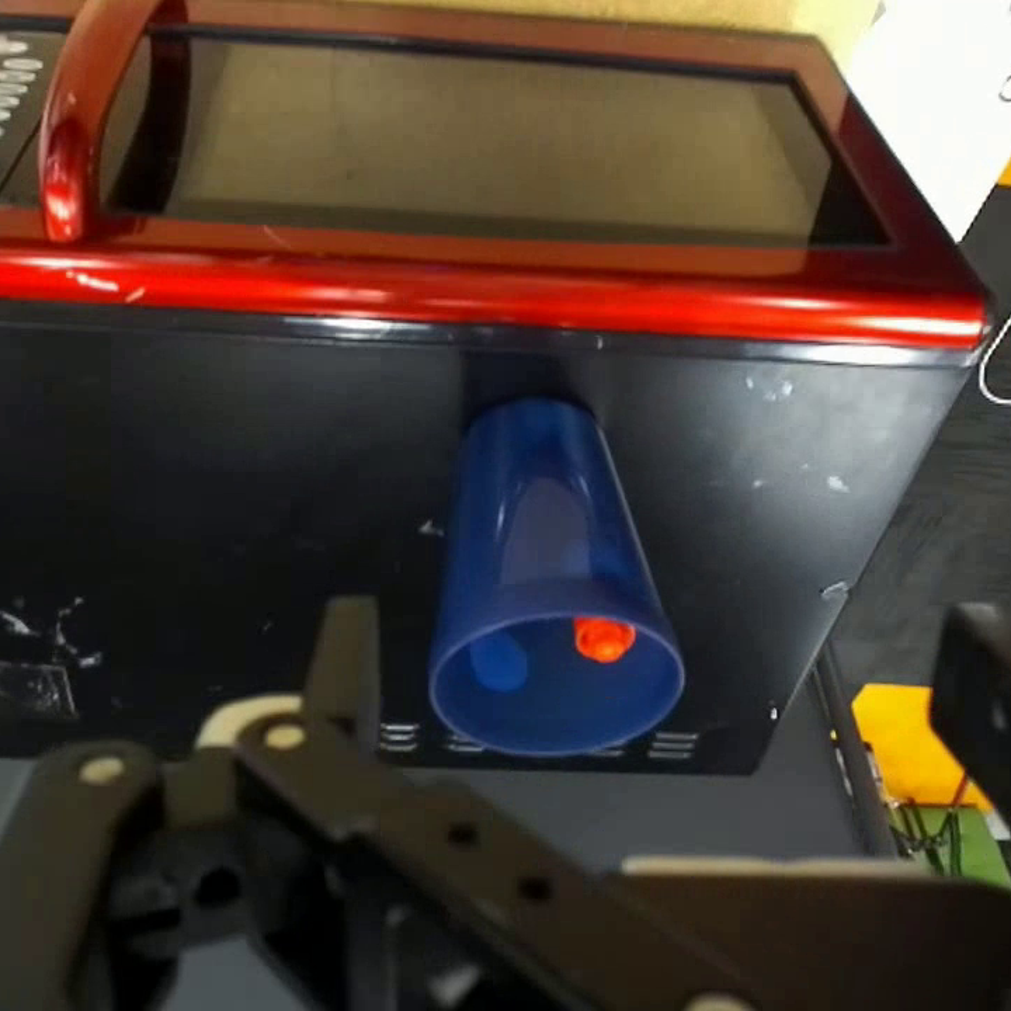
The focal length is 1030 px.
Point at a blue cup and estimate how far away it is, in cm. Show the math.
Location: (555, 669)
Edge pixels: (469, 431), (582, 752)
Size in the image = √((582 - 469)² + (752 - 431)²) = 340 px
Physical size ≈ 13.0 cm
Depth = focal length · physical size / size in the image = 1030 · 13.0 / 340 = 39.4 cm
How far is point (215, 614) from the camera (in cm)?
50.5
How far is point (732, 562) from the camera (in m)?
0.479
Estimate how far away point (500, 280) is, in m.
0.378
